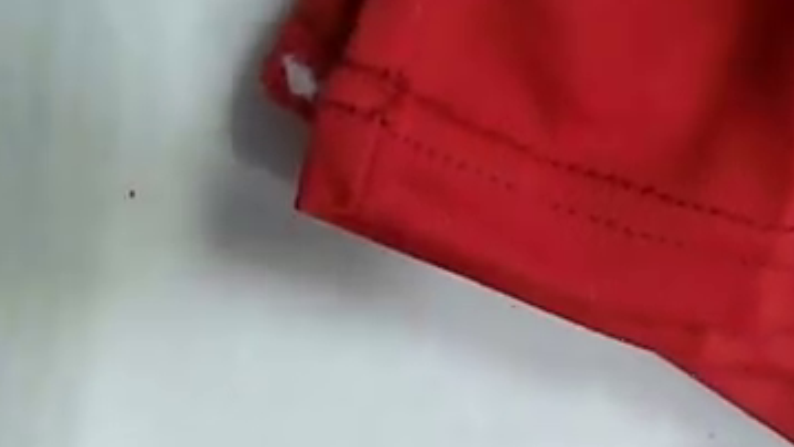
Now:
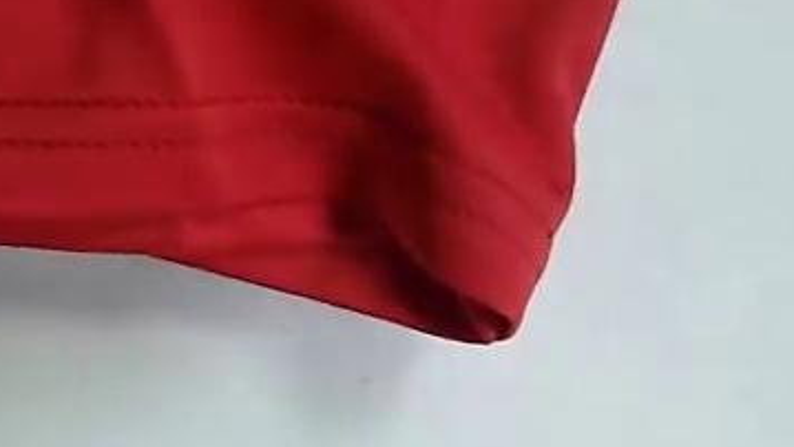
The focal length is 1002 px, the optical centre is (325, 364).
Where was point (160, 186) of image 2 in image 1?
[712, 299]
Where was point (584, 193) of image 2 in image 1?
out of view
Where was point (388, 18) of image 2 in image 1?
out of view
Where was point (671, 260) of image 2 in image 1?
out of view
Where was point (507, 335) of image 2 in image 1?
out of view
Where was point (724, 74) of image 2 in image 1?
out of view
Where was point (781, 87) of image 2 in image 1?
out of view
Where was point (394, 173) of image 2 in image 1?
out of view
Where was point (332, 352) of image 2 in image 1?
out of view
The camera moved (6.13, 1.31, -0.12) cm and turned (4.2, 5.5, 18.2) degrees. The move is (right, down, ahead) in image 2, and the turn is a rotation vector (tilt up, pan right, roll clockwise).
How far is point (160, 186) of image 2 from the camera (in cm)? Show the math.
In image 1: (712, 299)
Lens distortion: small
Without the rotation = (712, 299) rotated by (-4.2, -5.5, -18.2) degrees = (578, 274)
Disparity in x = 578 - 160 = 418 px
Pixels from centre = 578 - 325 = 253 px
Depth = (focal length · move right - pixels from centre · move ahead) / disparity = (1002 · 6.13 - 253 · (-0.12)) / 418 = (6142.26 - (-30.36)) / 418 = 6172.62 / 418 = 14.8 cm
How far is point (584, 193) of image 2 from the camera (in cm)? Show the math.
In image 1: out of view, so can't triangulate
Estimated depth ≈ 19.9 cm
